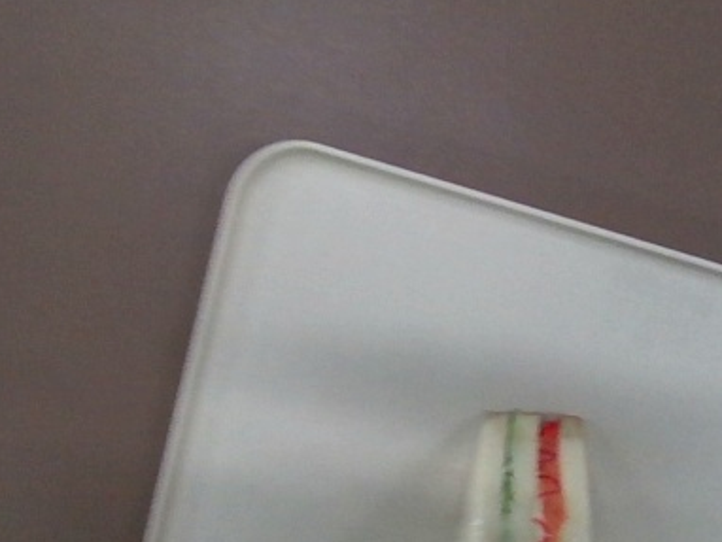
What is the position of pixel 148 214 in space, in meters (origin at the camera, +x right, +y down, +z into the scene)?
(-0.101, -0.026, 0.361)

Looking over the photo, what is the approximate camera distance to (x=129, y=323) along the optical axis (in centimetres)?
36.6

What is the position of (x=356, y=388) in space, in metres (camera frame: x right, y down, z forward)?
(-0.002, 0.058, 0.356)

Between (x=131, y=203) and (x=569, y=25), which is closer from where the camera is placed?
(x=569, y=25)

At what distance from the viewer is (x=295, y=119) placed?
35.0 centimetres

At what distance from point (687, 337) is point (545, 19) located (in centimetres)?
16.0

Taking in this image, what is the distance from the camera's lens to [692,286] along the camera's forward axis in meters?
0.338

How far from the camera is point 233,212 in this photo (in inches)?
13.87

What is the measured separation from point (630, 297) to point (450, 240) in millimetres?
89

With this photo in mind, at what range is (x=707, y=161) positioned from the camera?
33.4cm

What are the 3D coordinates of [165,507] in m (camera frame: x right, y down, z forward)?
(-0.100, 0.122, 0.371)

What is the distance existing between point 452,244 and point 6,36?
8.97 inches

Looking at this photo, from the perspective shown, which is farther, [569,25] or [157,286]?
[157,286]

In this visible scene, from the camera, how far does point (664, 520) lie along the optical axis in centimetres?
34.8

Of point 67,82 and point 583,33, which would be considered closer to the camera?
point 583,33

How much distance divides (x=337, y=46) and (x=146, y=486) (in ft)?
0.775

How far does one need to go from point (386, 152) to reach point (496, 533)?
0.181 meters

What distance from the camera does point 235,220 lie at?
1.159 ft

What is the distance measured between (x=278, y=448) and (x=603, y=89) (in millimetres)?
229

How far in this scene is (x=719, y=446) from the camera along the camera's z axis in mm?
342

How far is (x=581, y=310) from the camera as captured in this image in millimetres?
343
